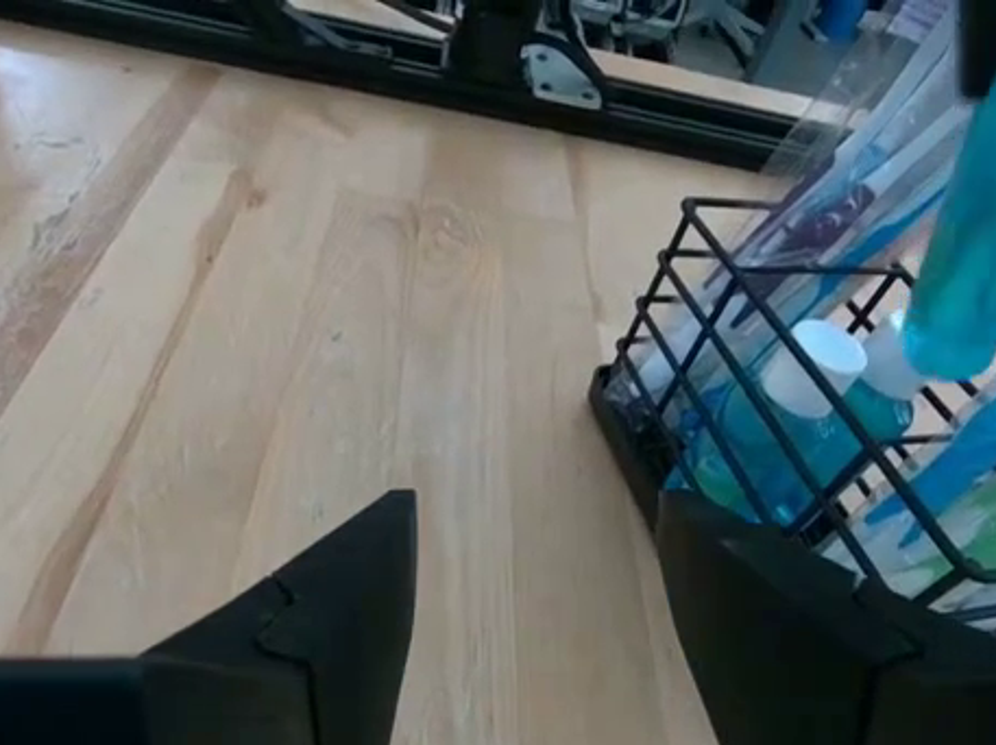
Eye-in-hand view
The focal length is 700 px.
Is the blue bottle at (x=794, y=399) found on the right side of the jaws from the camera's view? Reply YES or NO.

YES

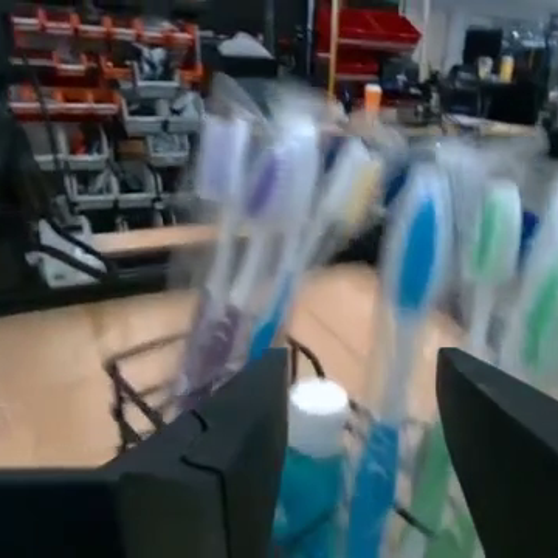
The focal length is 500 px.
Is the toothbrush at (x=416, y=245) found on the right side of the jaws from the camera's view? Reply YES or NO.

YES

